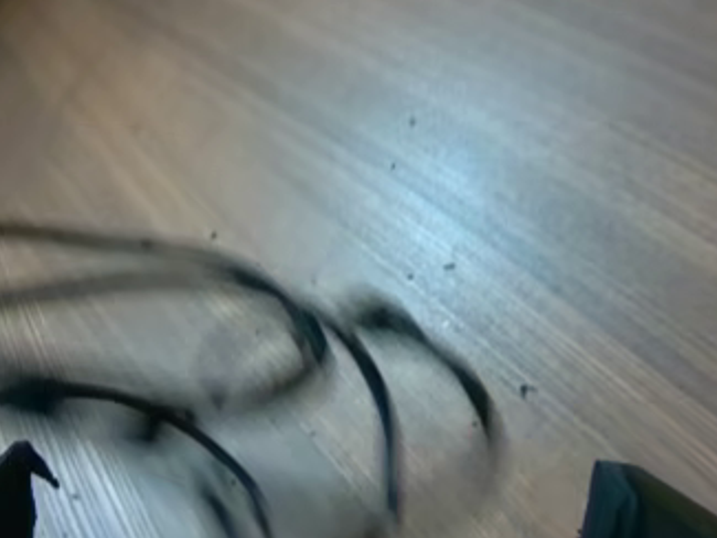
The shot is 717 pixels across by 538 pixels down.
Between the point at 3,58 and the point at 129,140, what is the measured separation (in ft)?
0.919

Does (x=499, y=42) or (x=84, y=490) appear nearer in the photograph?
(x=499, y=42)

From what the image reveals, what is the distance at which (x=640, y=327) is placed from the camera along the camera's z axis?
0.361m

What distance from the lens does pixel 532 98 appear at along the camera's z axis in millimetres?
430

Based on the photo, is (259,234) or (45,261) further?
(45,261)

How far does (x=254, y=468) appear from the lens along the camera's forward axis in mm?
441

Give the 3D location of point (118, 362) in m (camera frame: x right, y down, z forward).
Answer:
(-0.179, 0.069, 0.524)

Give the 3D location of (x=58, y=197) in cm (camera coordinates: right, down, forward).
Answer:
(-27.1, -6.5, 62.6)

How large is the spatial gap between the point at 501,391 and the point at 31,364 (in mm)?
389

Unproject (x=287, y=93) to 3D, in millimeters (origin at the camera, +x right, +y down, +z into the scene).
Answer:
(-54, -132, 530)

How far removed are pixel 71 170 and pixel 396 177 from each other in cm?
33.2

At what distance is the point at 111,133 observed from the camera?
2.036ft

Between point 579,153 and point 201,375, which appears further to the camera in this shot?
point 201,375

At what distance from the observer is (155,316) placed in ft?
1.708

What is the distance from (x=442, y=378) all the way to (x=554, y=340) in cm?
6.4

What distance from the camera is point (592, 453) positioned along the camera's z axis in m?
0.353

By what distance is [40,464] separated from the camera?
20.86 inches

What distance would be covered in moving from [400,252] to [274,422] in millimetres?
130

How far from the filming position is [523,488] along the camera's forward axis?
36.3 cm

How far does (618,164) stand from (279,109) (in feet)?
0.821

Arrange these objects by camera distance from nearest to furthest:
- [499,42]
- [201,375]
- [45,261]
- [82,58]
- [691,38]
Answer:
[691,38] < [499,42] < [201,375] < [45,261] < [82,58]

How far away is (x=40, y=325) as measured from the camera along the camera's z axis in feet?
1.907

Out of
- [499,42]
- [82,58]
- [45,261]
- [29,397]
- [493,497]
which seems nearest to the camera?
[493,497]
